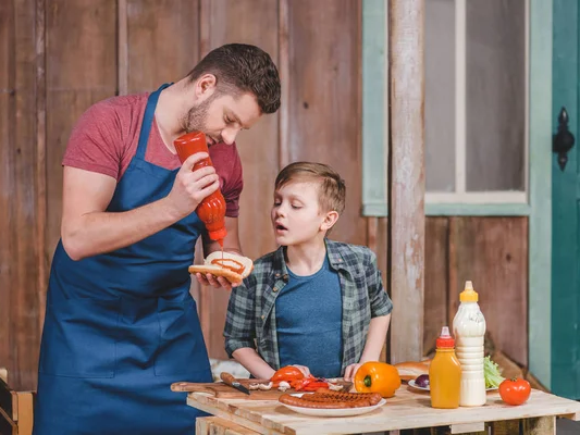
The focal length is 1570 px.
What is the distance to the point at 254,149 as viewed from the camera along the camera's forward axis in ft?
28.9

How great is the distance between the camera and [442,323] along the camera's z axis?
906 centimetres

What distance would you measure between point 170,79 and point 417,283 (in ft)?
11.5

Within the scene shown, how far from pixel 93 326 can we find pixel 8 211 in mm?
4234

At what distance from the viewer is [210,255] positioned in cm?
483

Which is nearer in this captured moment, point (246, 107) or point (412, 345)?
point (246, 107)

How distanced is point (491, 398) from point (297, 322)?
1.15m

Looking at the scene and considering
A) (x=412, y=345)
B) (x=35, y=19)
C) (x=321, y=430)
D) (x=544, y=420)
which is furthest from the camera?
(x=35, y=19)

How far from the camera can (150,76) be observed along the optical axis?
345 inches

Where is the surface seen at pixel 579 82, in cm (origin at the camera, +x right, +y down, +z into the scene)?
(172, -80, 929)

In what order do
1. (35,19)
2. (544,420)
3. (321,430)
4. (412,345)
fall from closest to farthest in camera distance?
(321,430) → (544,420) → (412,345) → (35,19)

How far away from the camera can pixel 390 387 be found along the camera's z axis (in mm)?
4343

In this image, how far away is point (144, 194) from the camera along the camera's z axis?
4780 millimetres

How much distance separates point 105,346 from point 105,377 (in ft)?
0.32

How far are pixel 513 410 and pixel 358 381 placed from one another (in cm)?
47

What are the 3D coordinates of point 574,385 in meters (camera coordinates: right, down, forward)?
(1.70, 1.00, 9.35)

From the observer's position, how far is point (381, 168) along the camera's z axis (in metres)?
8.88

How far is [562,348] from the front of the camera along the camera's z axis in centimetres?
935

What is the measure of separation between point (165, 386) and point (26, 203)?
4173 millimetres

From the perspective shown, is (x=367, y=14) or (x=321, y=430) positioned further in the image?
(x=367, y=14)

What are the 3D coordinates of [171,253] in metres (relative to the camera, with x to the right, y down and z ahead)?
(-0.37, 0.11, 4.92)

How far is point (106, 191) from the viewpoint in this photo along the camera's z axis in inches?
181

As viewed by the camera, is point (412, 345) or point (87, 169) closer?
point (87, 169)
